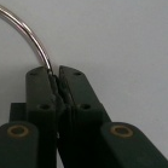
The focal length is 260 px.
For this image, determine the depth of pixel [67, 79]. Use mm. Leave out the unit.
86

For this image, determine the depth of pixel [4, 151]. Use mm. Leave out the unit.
61

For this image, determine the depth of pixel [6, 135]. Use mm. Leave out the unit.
66

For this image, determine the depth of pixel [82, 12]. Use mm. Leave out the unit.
110

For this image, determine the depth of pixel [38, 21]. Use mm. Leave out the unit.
106

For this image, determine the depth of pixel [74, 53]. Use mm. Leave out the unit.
112

